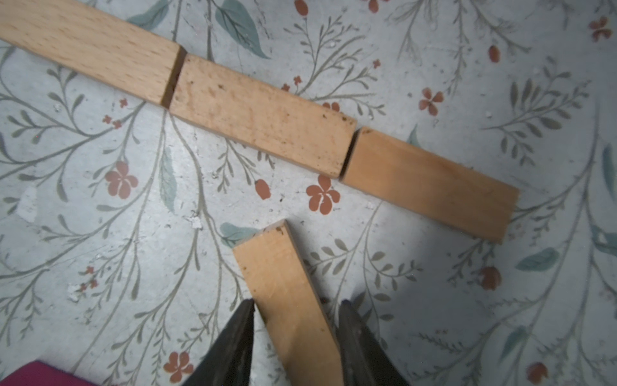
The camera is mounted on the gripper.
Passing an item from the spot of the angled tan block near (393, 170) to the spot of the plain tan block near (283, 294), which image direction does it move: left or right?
left

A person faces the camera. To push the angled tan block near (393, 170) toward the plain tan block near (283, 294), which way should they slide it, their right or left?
right

